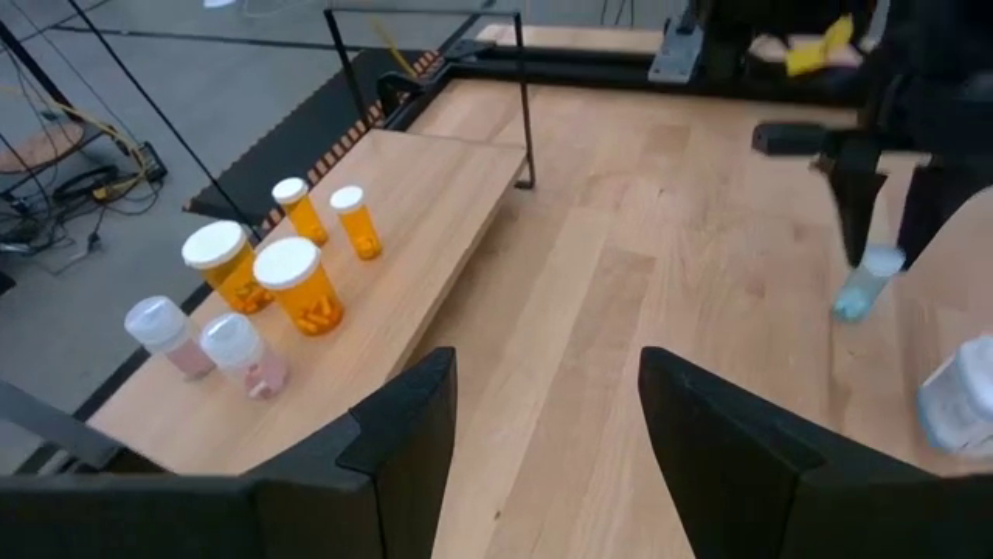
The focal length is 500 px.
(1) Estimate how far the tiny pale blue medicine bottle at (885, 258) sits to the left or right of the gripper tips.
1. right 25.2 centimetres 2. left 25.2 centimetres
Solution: 1. right 25.2 centimetres
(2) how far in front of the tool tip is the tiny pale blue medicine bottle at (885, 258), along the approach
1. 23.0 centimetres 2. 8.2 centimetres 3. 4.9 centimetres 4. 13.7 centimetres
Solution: 1. 23.0 centimetres
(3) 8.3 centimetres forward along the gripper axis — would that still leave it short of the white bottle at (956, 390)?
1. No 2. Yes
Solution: 2. Yes
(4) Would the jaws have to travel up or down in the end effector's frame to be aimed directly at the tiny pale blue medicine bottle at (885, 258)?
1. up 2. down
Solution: 2. down
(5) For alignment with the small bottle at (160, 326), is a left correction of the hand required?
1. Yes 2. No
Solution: 1. Yes
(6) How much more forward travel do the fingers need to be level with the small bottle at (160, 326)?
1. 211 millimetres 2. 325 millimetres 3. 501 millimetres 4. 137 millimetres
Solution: 1. 211 millimetres
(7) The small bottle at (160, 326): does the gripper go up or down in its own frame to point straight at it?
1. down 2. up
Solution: 1. down
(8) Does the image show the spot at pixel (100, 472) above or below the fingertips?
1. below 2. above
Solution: 1. below
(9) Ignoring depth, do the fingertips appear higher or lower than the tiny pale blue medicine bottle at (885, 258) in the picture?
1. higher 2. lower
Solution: 2. lower
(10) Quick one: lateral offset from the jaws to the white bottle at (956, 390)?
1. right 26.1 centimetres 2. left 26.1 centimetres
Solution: 1. right 26.1 centimetres
